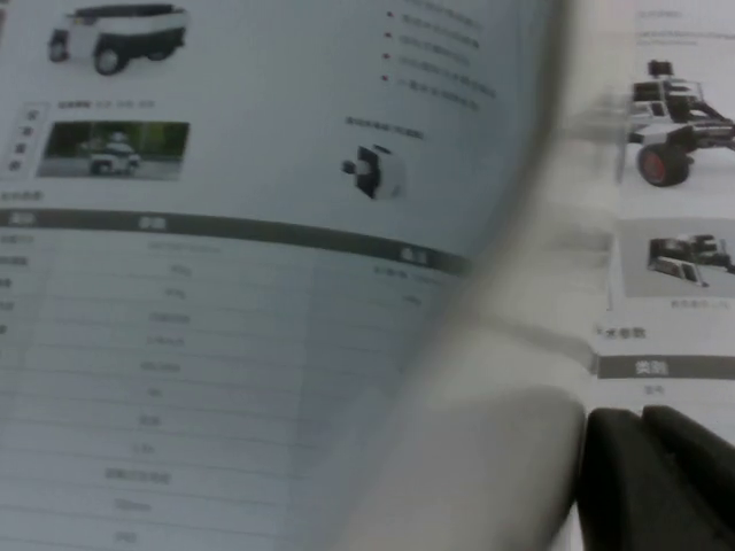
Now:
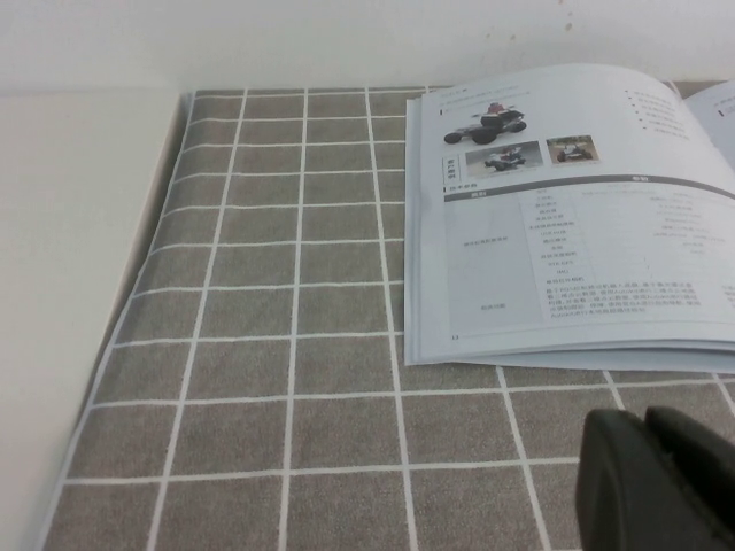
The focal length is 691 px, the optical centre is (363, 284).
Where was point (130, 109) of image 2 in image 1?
out of view
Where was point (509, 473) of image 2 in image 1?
out of view
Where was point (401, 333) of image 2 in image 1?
out of view
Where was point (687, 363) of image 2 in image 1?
out of view
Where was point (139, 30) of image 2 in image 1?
out of view
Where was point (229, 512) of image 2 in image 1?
out of view
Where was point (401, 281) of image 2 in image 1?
out of view
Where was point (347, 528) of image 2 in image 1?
out of view
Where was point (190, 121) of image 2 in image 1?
out of view
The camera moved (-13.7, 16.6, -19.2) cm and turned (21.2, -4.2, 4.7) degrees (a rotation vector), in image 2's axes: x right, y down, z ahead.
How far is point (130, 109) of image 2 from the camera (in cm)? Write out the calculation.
Same point in image 1: out of view, so can't triangulate
Depth ≈ 55.6 cm
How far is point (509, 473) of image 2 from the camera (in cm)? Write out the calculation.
Same point in image 1: out of view, so can't triangulate
Depth ≈ 28.9 cm
